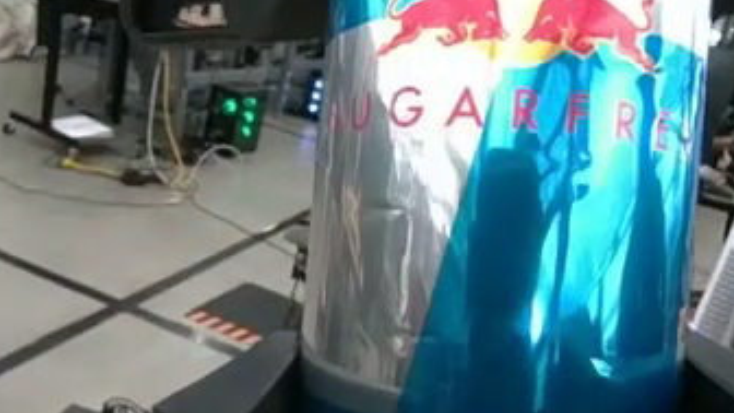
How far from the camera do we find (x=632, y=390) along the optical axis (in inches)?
3.28

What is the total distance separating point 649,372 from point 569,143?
3.0cm

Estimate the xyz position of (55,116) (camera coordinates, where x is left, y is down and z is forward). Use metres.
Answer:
(1.851, -0.526, 4.352)

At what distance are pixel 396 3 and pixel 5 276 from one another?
9.981ft

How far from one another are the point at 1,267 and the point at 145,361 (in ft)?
2.71

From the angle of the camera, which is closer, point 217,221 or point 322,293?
point 322,293

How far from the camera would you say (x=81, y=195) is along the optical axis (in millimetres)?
3706

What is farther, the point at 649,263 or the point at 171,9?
the point at 171,9

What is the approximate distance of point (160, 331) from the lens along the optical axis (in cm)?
267.3

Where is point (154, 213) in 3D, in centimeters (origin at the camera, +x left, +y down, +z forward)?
(109.4, 4.0, 371.9)

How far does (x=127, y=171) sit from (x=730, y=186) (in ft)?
10.84

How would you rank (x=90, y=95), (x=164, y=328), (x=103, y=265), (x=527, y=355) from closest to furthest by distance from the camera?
(x=527, y=355) < (x=164, y=328) < (x=103, y=265) < (x=90, y=95)

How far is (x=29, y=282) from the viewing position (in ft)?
9.12

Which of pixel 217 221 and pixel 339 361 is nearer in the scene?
pixel 339 361

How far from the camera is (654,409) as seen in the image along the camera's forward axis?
0.279 ft

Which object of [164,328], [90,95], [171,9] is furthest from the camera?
[90,95]

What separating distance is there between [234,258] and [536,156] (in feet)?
11.23

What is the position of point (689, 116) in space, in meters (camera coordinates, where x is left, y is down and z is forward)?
(-0.041, -0.011, 0.089)

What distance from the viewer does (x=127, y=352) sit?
248.2cm

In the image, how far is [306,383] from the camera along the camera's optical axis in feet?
0.31

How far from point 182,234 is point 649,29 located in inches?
141.89

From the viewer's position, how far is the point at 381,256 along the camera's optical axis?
0.09 meters

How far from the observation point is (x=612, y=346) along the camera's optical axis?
8.2 centimetres
